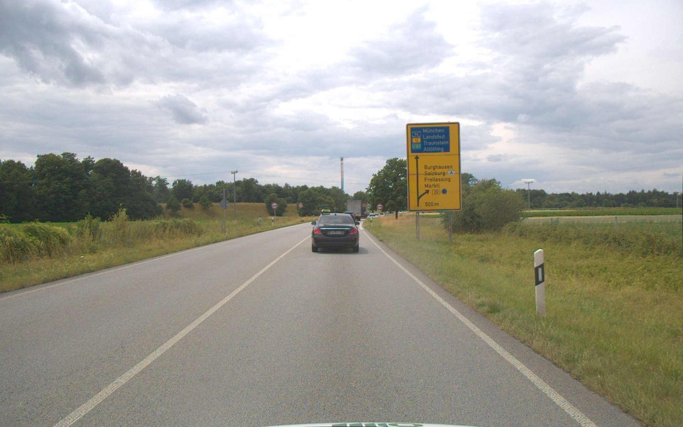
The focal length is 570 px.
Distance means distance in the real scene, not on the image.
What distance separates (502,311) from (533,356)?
2.31 metres

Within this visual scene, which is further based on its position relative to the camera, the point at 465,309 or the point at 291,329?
the point at 465,309

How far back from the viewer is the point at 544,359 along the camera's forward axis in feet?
20.2

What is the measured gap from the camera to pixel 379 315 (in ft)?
28.6

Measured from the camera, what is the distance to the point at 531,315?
783 cm

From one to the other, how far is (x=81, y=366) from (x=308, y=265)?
443 inches

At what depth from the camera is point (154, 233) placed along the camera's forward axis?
34682mm

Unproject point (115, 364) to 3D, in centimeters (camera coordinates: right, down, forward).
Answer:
(-237, 150, 586)

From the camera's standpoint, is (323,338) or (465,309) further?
(465,309)

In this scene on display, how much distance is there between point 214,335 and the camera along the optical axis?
7.14 m

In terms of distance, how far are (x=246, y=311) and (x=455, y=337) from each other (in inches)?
137

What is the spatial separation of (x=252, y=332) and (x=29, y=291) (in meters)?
6.22

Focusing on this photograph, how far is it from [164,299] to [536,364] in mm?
6780

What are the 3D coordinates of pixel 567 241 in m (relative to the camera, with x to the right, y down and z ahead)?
(9.70, 1.33, 25.22)

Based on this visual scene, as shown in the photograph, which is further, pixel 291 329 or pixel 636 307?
pixel 636 307

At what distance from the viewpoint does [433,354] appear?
6.28 meters

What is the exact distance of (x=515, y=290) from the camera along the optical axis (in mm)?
11058

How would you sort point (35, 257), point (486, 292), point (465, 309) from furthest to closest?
point (35, 257) > point (486, 292) > point (465, 309)

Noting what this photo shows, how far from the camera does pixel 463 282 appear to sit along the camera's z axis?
11.7 meters

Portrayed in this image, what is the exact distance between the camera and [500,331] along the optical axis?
7598 millimetres

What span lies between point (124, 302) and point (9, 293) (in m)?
2.91

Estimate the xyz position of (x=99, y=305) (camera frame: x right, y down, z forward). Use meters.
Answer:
(-4.10, 1.51, 9.51)

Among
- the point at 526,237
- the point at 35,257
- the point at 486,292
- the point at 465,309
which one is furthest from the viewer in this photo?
the point at 526,237
